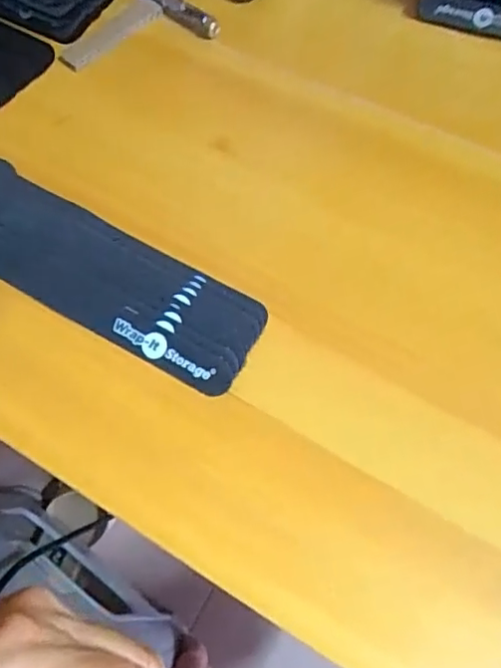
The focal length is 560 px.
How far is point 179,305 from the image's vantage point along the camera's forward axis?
0.291 m

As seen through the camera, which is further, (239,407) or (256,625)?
(256,625)

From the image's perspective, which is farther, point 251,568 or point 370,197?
point 370,197

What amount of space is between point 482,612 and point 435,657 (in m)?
0.028

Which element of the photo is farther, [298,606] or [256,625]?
[256,625]

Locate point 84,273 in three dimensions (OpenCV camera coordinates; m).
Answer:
(-0.091, -0.033, 0.300)

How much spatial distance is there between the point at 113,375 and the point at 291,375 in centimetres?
8.9

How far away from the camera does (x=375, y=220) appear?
0.354 meters

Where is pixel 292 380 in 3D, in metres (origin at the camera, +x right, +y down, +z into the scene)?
(0.021, 0.023, 0.287)

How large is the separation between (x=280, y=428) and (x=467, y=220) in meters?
0.186

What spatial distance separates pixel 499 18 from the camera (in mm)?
397

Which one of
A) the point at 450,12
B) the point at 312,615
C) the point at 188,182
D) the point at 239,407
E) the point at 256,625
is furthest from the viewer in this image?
the point at 256,625

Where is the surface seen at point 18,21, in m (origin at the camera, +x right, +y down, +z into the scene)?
(-0.175, -0.235, 0.396)

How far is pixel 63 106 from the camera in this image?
35.7 cm

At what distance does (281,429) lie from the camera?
0.277m

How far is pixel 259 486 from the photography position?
26.9 centimetres

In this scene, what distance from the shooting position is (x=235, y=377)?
0.281m

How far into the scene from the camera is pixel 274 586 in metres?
0.252

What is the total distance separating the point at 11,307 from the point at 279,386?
148 millimetres

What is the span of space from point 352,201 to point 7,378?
0.224m

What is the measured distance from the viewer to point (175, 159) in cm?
34.5

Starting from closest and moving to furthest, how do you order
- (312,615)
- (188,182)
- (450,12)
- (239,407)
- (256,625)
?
(312,615) → (239,407) → (188,182) → (450,12) → (256,625)

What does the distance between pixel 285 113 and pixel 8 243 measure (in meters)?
0.190
